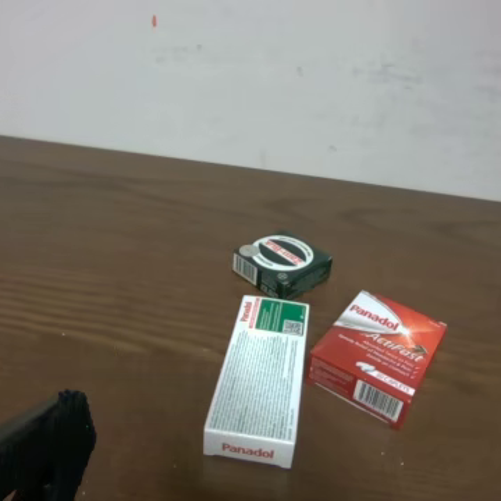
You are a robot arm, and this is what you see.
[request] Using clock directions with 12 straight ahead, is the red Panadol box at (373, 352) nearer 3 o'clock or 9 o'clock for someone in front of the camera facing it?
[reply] 9 o'clock.
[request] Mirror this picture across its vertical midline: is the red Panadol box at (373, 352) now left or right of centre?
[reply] Left.
